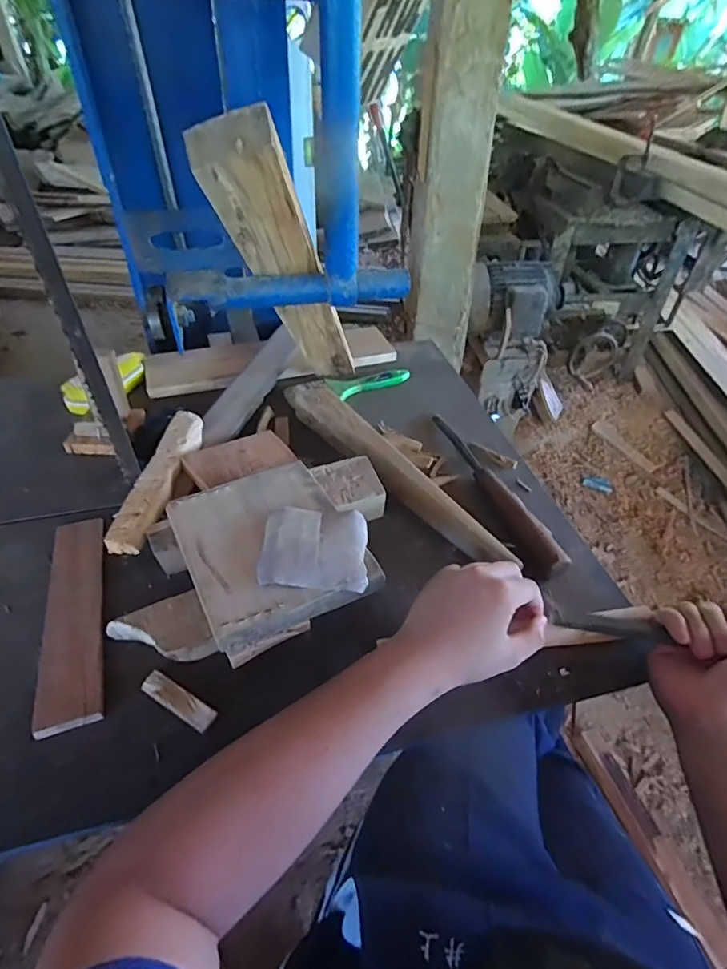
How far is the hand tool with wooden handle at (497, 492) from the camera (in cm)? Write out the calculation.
Opposite edges: (436, 415), (553, 575)
True size ~ 24.5 cm
Apparent size = sqrt((553 - 436)**2 + (575 - 415)**2) = 198 px
Focal length ~ 500 px
Distance = focal length * true size / apparent size = 500 * 24.5 / 198 = 61.9 cm
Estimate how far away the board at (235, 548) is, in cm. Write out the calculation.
Opposite edges: (193, 584), (368, 517)
True size ~ 17.4 cm
Apparent size = sqrt((368 - 193)**2 + (584 - 517)**2) = 187 px
Distance = focal length * true size / apparent size = 500 * 17.4 / 187 = 46.5 cm
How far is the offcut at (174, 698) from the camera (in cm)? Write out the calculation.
Opposite edges: (146, 678), (211, 725)
True size ~ 6.6 cm
Apparent size = sqrt((211 - 146)**2 + (725 - 678)**2) = 80 px
Distance = focal length * true size / apparent size = 500 * 6.6 / 80 = 41.2 cm
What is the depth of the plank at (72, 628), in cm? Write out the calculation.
Opposite edges: (68, 525), (68, 731)
True size ~ 19.3 cm
Apparent size = 731 - 525 = 206 px
Distance = focal length * true size / apparent size = 500 * 19.3 / 206 = 46.8 cm
